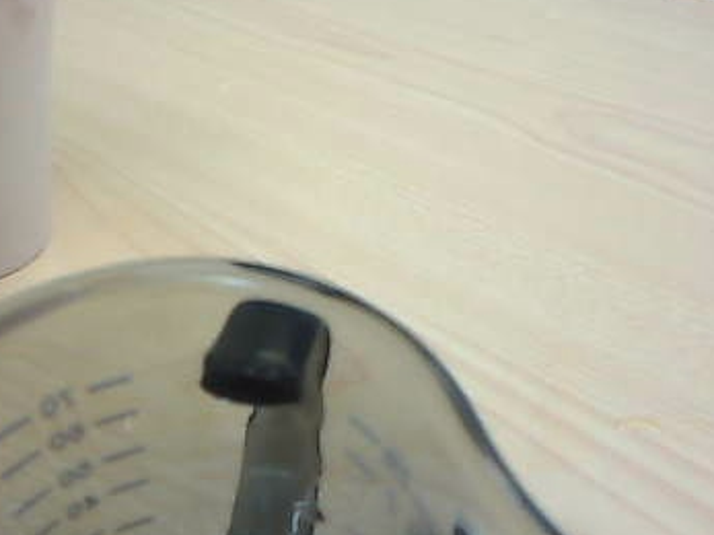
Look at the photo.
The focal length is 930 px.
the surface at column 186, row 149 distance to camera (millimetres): 337
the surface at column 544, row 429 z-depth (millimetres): 239
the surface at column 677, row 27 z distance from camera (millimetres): 472
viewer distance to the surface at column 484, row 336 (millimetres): 266
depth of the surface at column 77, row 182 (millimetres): 313
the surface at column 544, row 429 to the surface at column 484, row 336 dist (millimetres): 35
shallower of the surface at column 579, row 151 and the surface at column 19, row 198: surface at column 19, row 198
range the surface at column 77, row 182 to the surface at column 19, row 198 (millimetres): 55
